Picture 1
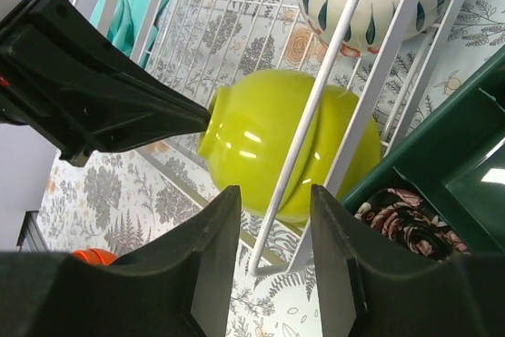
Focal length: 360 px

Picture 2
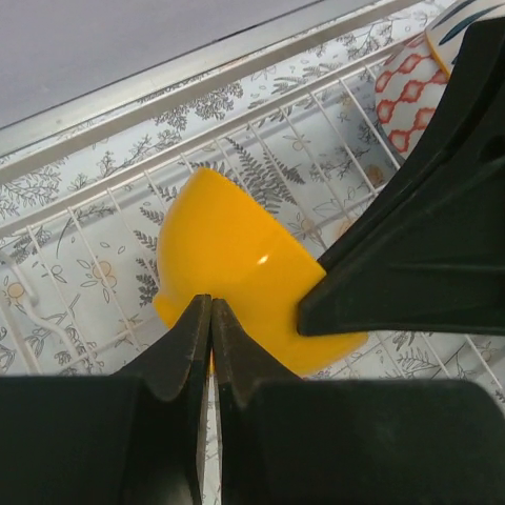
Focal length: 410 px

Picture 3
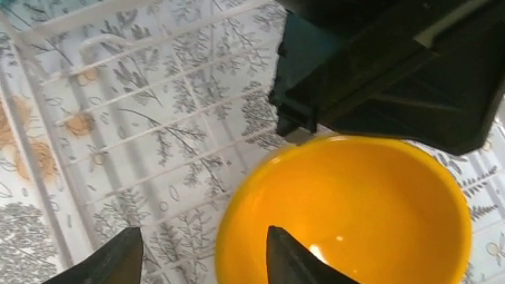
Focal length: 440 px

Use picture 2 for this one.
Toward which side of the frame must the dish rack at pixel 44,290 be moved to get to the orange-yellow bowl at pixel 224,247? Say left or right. Right.
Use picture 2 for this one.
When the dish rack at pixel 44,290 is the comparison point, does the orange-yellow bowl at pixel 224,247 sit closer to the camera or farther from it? Closer.
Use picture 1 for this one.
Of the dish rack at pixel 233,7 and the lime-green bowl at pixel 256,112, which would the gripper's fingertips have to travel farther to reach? The dish rack.
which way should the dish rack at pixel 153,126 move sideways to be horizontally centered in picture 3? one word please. Right.
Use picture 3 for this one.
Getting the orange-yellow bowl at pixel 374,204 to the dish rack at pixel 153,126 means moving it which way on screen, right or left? Left.
